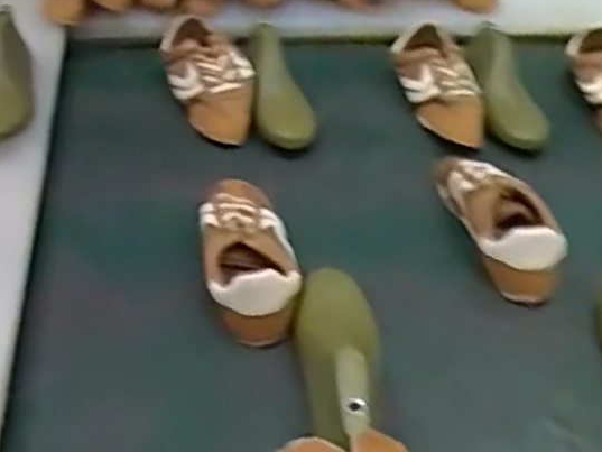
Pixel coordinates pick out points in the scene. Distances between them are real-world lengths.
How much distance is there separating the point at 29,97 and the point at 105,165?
0.386 ft

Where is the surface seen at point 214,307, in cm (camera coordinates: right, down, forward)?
(-8.6, 8.2, 84.2)

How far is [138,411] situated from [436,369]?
1.052ft

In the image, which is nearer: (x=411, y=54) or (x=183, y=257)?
(x=183, y=257)

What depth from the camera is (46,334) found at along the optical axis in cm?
79.1

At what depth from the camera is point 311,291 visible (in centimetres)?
85.7

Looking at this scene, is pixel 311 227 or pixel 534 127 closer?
pixel 311 227

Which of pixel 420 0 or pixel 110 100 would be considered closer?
pixel 110 100

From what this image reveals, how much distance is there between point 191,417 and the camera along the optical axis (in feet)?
2.522

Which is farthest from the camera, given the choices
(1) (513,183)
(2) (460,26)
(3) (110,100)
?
(2) (460,26)

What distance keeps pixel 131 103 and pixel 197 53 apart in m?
0.111

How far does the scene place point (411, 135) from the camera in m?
1.130

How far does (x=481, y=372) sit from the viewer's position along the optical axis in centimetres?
89.6

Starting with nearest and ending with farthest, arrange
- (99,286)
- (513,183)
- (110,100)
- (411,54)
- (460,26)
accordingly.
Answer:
(99,286)
(513,183)
(110,100)
(411,54)
(460,26)

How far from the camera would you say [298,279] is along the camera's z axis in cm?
86.1

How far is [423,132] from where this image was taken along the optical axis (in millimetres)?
1133

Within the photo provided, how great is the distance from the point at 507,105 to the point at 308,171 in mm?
300

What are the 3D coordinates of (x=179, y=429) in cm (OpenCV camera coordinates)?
(-11.0, 18.4, 76.3)

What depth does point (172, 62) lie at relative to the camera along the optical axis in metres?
1.128

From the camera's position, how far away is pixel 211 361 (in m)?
0.810

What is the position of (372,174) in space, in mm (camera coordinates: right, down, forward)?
(90, -66, 1083)

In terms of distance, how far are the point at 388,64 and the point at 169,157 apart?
36.8 centimetres

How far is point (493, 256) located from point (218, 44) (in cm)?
46.3
